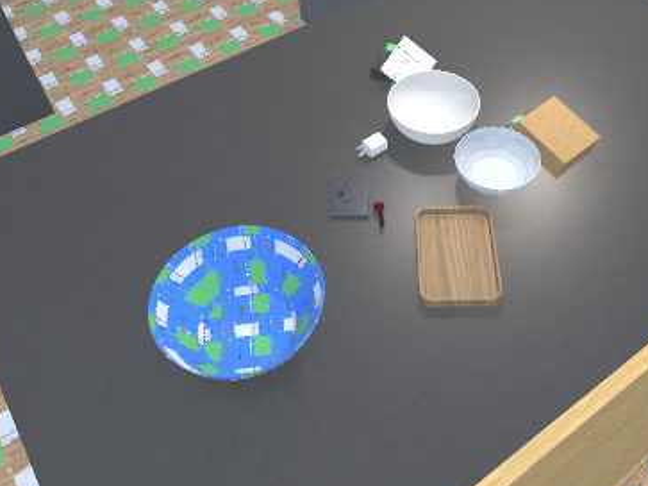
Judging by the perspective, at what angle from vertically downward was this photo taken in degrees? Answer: 36
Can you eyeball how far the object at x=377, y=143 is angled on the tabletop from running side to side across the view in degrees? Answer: 35
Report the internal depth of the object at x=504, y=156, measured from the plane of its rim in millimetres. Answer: 43
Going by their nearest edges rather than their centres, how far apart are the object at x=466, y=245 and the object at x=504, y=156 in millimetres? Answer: 23
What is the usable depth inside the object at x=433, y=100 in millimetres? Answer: 61
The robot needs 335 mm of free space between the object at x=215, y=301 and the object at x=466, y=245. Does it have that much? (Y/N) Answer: N.
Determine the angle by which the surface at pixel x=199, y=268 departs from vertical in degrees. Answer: 28
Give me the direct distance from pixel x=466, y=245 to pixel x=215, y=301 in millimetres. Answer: 402
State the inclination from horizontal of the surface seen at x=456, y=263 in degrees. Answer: 0
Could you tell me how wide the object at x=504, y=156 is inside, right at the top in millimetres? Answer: 142
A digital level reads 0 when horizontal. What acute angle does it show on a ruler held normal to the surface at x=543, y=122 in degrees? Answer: 79
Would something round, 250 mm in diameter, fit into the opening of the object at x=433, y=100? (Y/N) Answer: N.
